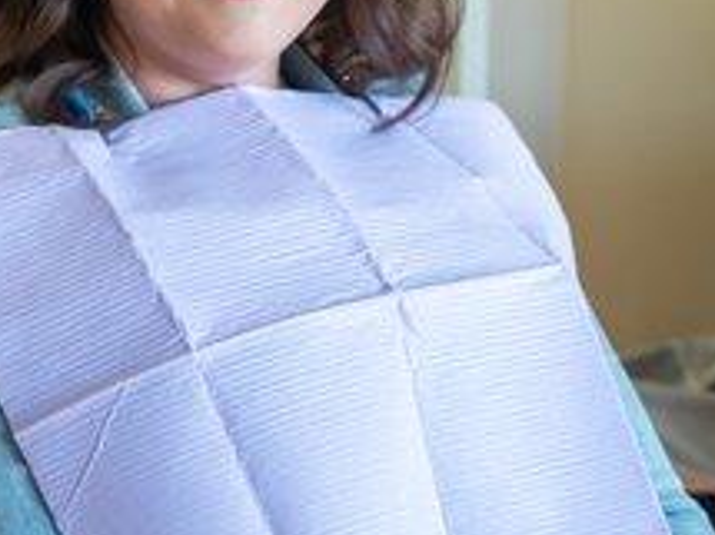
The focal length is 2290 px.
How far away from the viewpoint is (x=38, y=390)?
1478 millimetres

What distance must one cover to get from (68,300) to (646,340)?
206 cm

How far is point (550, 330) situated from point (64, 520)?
402mm

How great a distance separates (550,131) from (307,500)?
2040mm

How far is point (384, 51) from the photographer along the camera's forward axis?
1821mm

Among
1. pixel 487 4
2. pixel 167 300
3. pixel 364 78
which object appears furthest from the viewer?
pixel 487 4

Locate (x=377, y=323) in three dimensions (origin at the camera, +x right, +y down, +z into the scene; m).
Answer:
(0.01, 0.04, 1.57)

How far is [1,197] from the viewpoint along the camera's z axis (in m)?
1.55

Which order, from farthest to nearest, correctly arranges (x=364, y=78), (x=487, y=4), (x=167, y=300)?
(x=487, y=4)
(x=364, y=78)
(x=167, y=300)

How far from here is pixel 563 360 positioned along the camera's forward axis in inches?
65.7

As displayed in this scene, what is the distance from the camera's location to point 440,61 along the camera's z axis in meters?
1.85

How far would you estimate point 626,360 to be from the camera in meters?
3.17

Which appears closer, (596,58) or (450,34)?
(450,34)

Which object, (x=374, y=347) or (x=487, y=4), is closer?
(x=374, y=347)

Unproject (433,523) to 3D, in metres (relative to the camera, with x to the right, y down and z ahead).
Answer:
(0.05, 0.17, 1.56)

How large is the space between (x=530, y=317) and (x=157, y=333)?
11.6 inches

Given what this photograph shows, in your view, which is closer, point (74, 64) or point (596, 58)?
point (74, 64)

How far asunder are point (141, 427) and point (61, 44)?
14.9 inches

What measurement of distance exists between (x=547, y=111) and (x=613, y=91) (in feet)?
0.35

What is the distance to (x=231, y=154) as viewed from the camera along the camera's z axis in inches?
65.1

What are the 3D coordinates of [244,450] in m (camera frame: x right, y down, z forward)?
(-0.07, 0.12, 1.50)

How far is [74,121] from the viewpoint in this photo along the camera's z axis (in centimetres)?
167

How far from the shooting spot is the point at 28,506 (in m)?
1.47
